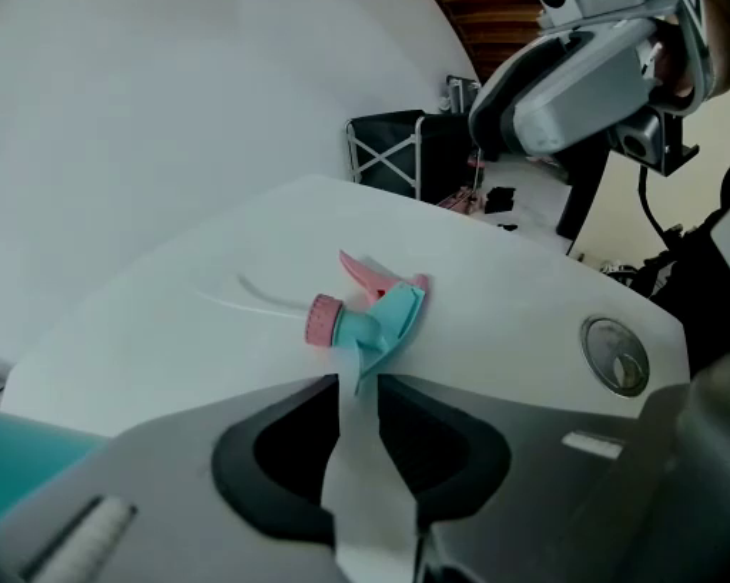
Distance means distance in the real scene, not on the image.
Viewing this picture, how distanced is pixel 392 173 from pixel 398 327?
121.3cm

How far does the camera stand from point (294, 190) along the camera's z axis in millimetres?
343

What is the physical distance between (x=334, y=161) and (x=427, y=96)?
113.9 centimetres

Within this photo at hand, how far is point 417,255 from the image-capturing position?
18.8 centimetres

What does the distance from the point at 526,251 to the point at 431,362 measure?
152mm

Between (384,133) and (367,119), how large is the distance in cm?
23.6

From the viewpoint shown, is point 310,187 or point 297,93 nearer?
point 310,187

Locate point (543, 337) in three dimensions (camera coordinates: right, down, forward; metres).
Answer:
(0.117, 0.032, 0.118)

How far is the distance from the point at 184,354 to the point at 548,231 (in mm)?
2047

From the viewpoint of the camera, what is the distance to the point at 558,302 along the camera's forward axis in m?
0.133

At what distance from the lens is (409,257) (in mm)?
187

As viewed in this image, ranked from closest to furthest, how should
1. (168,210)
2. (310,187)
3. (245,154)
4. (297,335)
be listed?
(297,335) < (310,187) < (168,210) < (245,154)

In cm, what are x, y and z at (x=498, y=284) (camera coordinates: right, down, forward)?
(10.4, -0.4, 15.3)

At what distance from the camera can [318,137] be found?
1010mm

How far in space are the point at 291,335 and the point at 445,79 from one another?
245.7 cm

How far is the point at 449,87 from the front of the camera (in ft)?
4.455

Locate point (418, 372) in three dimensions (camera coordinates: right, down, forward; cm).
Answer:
(3.0, 4.6, 11.7)

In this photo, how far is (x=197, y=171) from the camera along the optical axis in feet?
2.267

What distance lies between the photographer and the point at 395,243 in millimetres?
204

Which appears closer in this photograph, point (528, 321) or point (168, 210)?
point (528, 321)

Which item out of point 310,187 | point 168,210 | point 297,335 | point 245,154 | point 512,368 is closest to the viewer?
point 512,368

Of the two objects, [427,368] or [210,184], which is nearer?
[427,368]

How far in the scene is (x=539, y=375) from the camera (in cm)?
10.3
